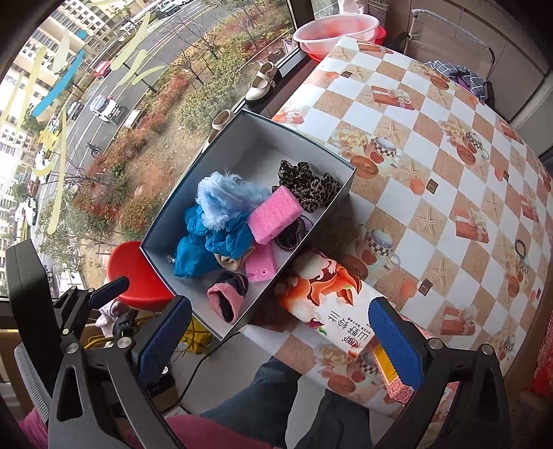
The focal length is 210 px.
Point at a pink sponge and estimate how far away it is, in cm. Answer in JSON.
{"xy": [274, 215], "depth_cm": 26.2}
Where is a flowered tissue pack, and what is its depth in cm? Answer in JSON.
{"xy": [331, 303], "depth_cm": 25.5}
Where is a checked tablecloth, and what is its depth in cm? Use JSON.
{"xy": [432, 138], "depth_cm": 30.5}
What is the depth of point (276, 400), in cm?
34.9
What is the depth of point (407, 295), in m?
0.288
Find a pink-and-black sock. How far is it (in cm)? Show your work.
Position in the image: (227, 299)
Endpoints: (206, 291), (244, 301)
Span in the image = √((244 - 206)² + (301 - 291)²) = 39 px
True span ≈ 5.8 cm
Distance from the camera = focal length · true span / span in the image = 210 · 5.8 / 39 = 31.2 cm
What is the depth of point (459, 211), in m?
0.280
